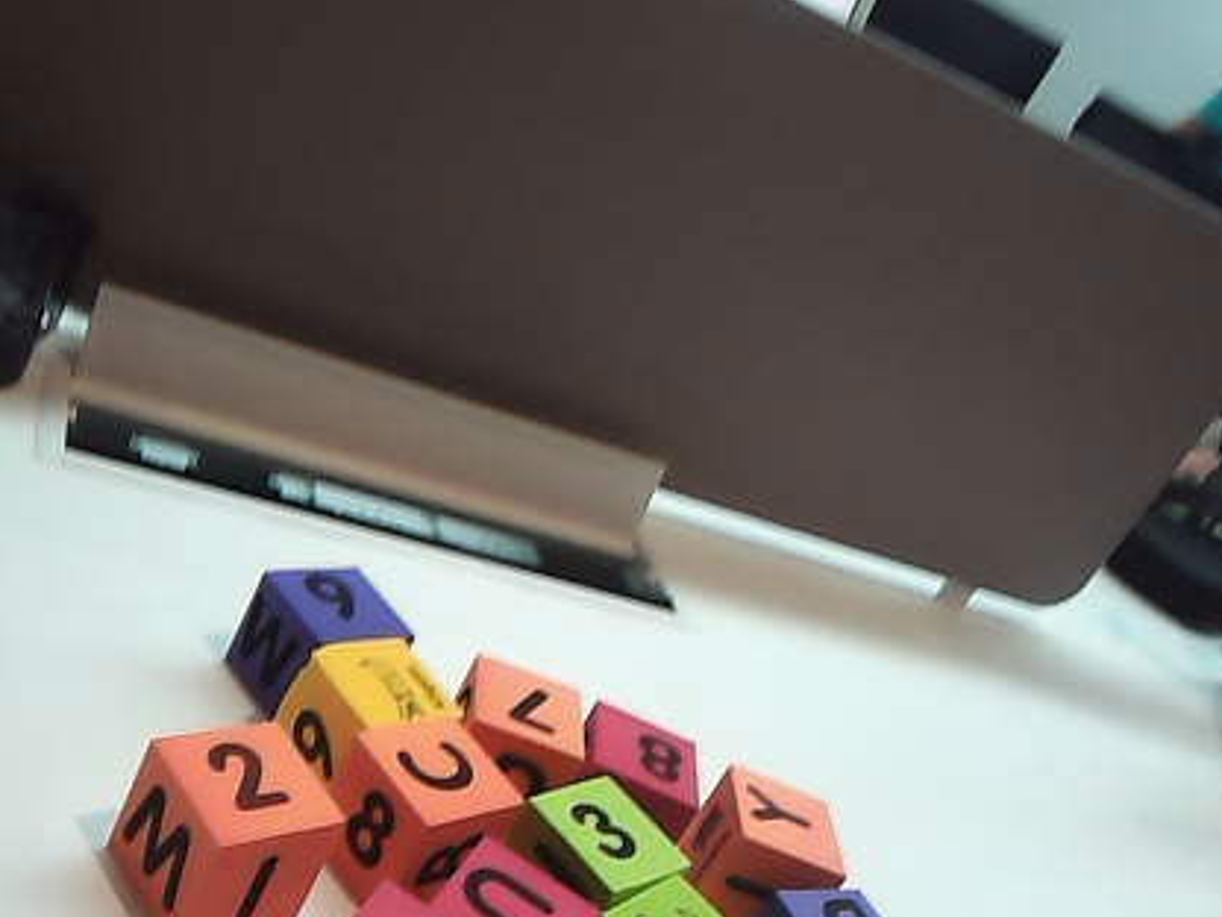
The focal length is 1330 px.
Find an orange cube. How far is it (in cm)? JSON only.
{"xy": [224, 836], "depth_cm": 42.2}
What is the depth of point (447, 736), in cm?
51.9
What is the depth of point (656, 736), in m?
0.59
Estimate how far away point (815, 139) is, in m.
0.80
